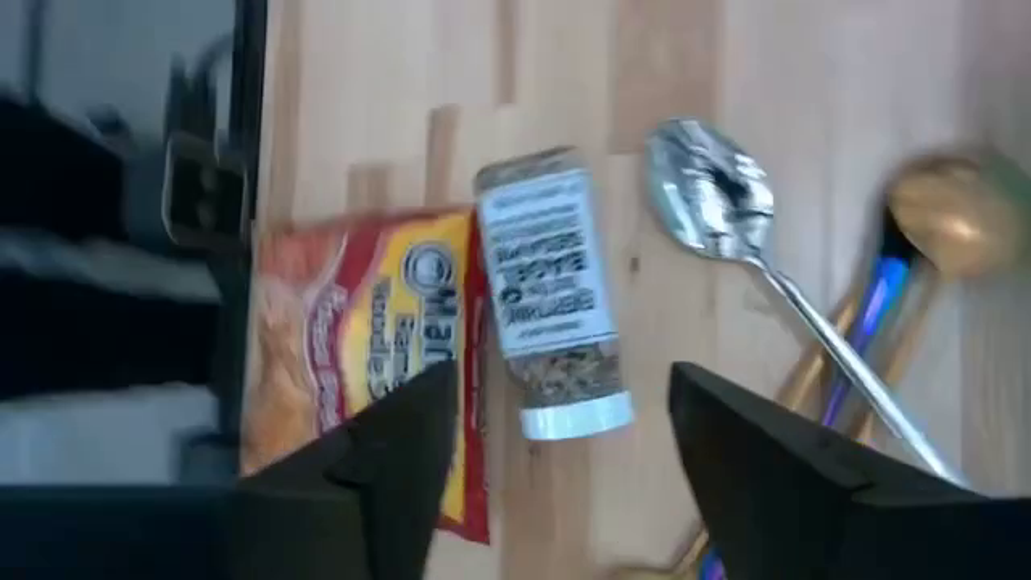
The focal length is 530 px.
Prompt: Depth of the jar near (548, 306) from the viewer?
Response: 192mm

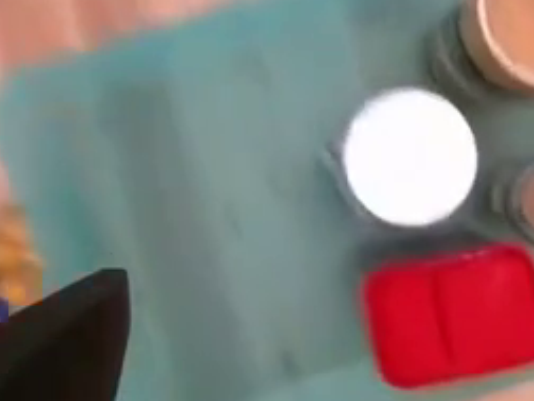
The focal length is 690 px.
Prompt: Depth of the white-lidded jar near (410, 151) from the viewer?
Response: 233mm

